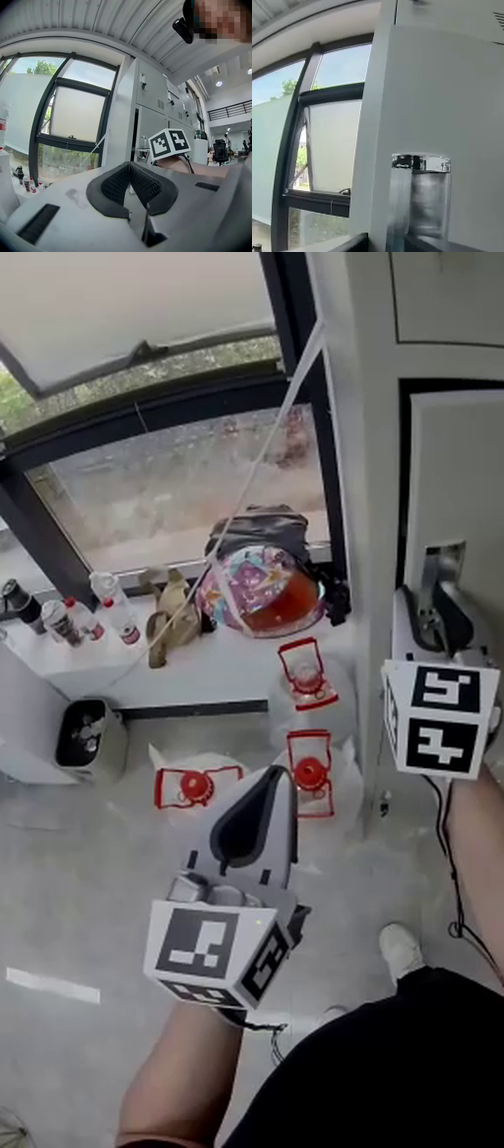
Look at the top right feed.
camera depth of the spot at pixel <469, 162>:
11 cm
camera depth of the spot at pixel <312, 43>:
152 cm
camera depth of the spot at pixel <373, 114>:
16 cm
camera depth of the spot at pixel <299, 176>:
113 cm
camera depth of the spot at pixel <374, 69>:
19 cm
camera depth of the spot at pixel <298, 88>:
126 cm
